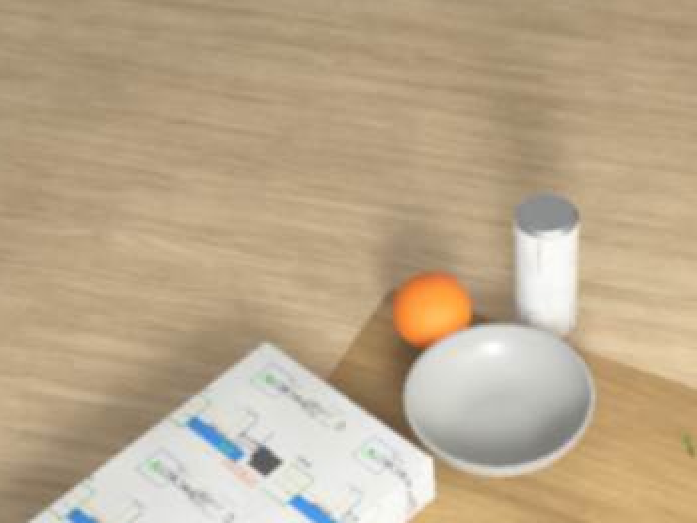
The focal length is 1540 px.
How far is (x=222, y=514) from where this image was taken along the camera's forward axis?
3.851ft

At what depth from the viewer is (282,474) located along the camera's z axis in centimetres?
119.6

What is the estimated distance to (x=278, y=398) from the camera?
125.0 centimetres

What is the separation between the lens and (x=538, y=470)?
1.24m

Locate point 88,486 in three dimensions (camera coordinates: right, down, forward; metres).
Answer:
(-0.197, 0.172, 1.204)

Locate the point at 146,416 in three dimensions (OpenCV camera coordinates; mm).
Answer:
(-167, 130, 1316)

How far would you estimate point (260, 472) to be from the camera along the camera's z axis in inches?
47.20

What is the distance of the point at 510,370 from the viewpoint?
4.276ft

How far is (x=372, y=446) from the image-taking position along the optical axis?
120.7 cm

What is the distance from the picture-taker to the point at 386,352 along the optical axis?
1.34 metres

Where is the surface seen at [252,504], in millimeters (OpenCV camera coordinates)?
(-72, 184, 1178)

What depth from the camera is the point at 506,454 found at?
1.25 m
